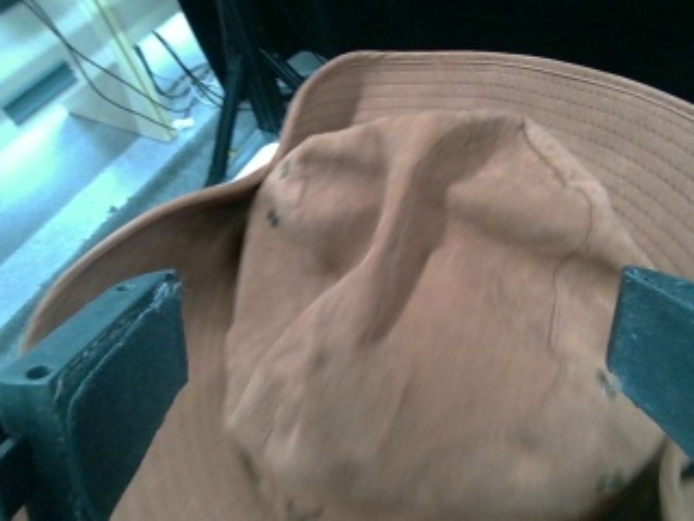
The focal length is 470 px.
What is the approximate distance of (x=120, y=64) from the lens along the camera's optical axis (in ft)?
4.533

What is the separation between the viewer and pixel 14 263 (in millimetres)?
1391

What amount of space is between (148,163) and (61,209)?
0.306 m

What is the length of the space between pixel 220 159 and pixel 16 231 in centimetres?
70.8

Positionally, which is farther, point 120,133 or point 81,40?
point 120,133

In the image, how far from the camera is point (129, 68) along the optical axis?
1404 millimetres

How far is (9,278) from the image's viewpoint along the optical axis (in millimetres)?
1359

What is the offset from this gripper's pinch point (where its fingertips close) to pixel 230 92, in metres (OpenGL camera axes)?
(-0.326, 0.467, -1.170)

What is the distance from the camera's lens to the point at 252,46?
47.92 inches

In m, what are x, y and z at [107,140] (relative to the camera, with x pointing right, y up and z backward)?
(-0.861, 0.433, -1.686)

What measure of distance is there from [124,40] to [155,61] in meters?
0.195

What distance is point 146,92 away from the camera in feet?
4.837

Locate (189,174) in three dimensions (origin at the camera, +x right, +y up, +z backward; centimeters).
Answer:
(-50.2, 27.4, -150.5)

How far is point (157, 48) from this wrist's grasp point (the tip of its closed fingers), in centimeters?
172.0

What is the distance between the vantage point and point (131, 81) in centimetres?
142.9

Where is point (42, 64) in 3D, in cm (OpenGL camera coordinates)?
(-78.6, 50.7, -120.7)

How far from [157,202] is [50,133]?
0.691m

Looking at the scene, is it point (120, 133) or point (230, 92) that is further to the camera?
point (120, 133)

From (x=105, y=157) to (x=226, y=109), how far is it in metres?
0.599

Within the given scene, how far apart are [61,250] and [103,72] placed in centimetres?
53.4

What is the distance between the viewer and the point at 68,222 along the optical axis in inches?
57.56

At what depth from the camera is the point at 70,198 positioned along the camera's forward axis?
1.525 metres

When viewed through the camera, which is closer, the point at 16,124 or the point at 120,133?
the point at 16,124
